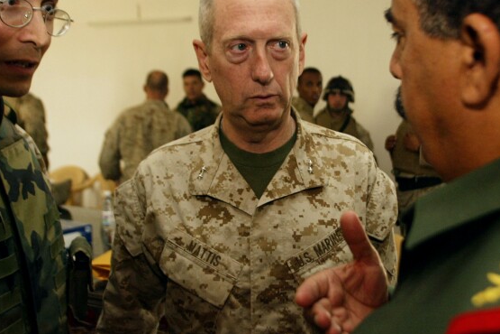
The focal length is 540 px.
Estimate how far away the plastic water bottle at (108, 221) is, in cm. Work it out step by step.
Endpoints: (108, 191), (107, 250)
Real span: about 31.7 cm
Span in pixels = sqrt((108 - 107)^2 + (250 - 191)^2) = 59 px
Distance from the camera = focal length * real span / span in pixels = 540 * 31.7 / 59 = 290.1 cm
